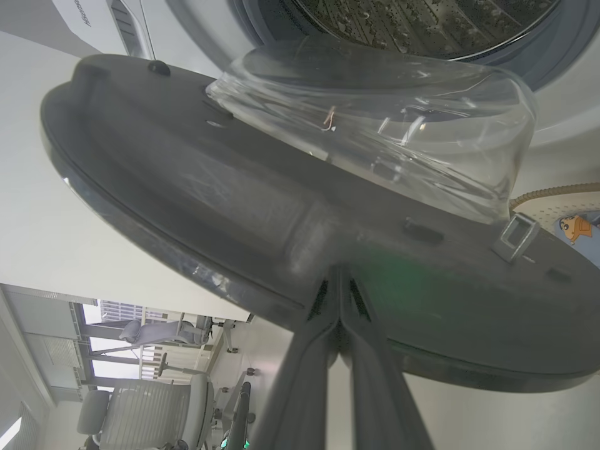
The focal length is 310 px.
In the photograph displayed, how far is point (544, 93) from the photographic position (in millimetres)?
285

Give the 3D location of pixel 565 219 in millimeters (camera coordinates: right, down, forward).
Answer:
(404, -9, 419)

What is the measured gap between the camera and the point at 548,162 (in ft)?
1.287

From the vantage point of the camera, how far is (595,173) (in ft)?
1.182

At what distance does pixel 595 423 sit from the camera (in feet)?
1.242

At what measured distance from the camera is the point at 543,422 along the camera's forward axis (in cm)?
44.5

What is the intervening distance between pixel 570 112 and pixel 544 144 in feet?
0.237

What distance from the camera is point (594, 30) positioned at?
207mm

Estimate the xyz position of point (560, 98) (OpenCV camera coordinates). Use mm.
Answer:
(271, -132, 284)

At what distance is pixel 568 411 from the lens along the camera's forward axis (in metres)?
0.416

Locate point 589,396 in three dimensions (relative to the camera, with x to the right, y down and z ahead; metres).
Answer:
(0.428, 0.257, 0.396)

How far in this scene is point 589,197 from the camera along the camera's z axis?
368 mm

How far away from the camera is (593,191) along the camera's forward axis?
36.6cm
